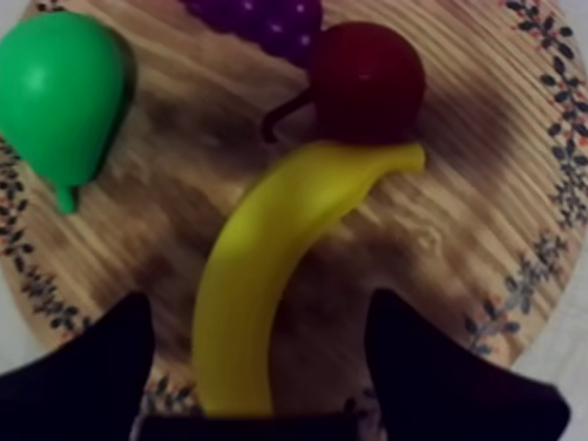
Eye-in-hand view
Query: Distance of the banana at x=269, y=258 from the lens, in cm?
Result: Roughly 16.6 cm.
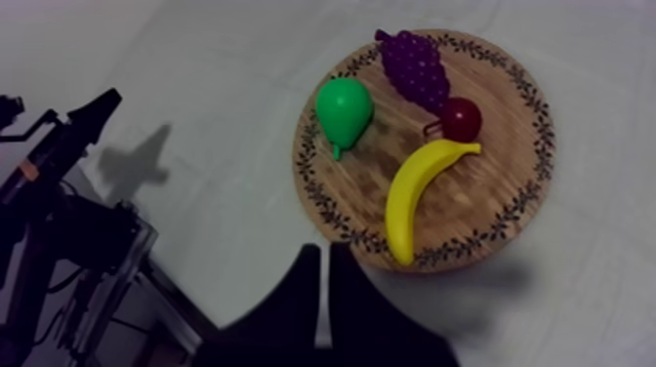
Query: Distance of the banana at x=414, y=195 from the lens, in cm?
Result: Roughly 37.1 cm.
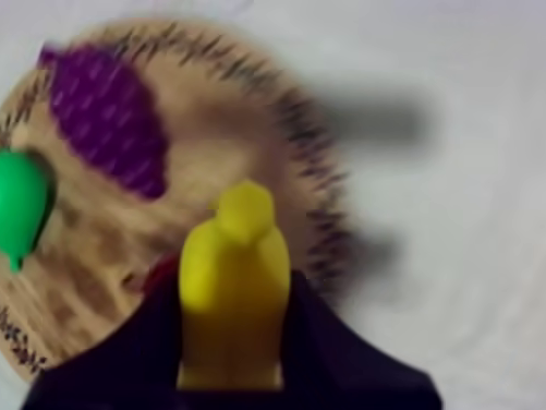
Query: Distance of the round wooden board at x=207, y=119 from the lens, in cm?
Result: Roughly 27.7 cm.
